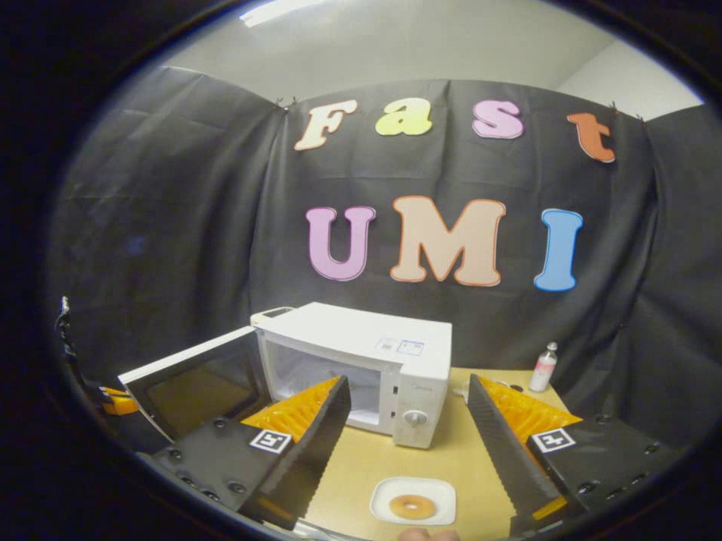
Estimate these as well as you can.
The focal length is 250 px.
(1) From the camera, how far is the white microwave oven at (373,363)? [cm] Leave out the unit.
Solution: 40.8
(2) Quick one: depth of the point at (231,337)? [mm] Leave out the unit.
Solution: 444
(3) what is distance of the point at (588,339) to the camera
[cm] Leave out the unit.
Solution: 60.2
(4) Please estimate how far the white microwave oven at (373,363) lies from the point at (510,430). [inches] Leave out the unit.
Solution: 14.3
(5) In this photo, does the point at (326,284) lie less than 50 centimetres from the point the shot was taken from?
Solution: No.
